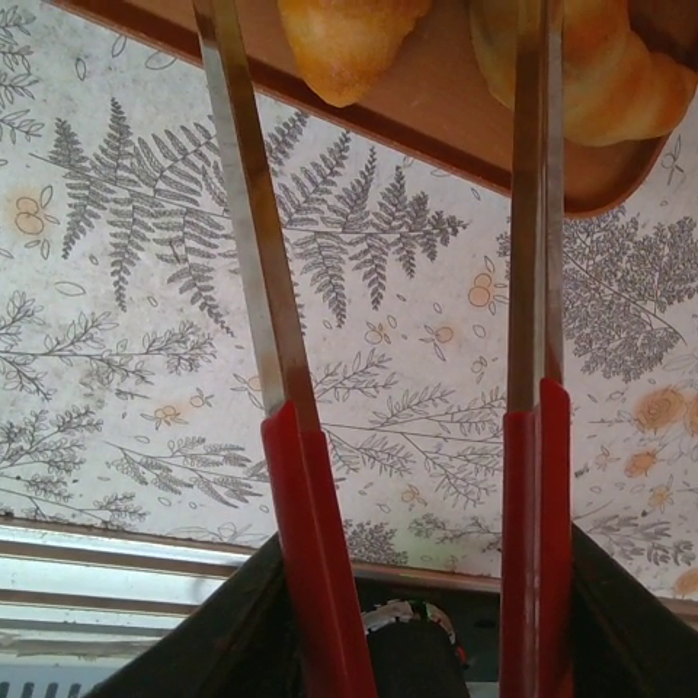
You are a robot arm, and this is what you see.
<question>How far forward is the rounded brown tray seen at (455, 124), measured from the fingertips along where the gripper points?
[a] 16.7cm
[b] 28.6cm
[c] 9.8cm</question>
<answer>a</answer>
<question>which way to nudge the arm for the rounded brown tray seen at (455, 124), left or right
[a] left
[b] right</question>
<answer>b</answer>
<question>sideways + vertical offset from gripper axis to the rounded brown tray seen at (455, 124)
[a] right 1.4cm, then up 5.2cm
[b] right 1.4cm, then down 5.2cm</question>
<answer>a</answer>
